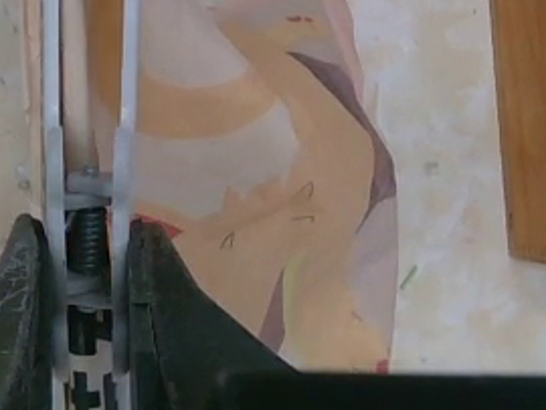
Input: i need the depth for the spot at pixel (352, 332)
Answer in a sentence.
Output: The z-distance from the camera to the spot at pixel (352, 332) is 26.7 cm.
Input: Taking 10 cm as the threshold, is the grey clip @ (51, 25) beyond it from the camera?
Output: Yes
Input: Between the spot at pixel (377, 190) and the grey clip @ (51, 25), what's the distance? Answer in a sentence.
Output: In the real scene, the spot at pixel (377, 190) and the grey clip @ (51, 25) are separated by 14.6 cm, point to point.
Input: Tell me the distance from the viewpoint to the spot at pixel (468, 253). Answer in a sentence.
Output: The z-distance from the camera to the spot at pixel (468, 253) is 37.2 cm.
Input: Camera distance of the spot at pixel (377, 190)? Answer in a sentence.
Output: From the lens, the spot at pixel (377, 190) is about 25.9 cm away.
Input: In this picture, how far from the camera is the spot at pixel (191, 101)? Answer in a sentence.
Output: The range from the camera to the spot at pixel (191, 101) is 18.9 cm.
